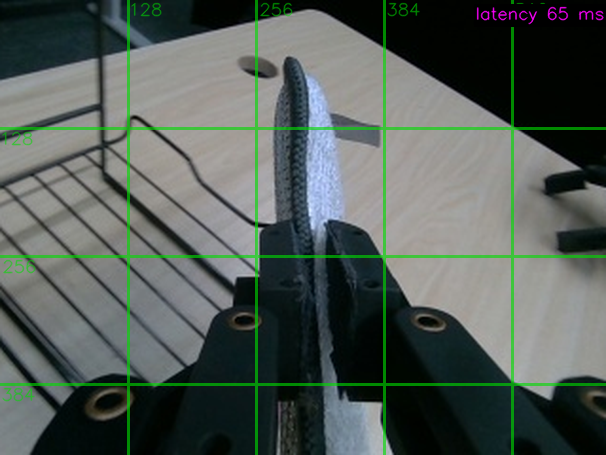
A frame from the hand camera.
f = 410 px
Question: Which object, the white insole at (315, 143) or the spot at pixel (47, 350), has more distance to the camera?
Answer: the spot at pixel (47, 350)

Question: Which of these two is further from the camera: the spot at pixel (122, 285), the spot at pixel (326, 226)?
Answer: the spot at pixel (122, 285)

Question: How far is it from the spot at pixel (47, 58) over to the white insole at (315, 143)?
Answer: 73.2 in

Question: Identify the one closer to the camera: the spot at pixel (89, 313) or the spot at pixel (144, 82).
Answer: the spot at pixel (89, 313)

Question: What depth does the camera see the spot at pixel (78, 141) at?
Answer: 12.3 in

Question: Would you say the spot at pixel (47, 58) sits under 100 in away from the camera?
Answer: yes

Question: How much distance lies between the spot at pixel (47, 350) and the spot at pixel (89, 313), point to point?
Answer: 1.1 in

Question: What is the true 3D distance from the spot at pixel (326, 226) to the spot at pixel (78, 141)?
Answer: 11.0 in

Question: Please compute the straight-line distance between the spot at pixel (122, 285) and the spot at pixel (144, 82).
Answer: 9.2 in

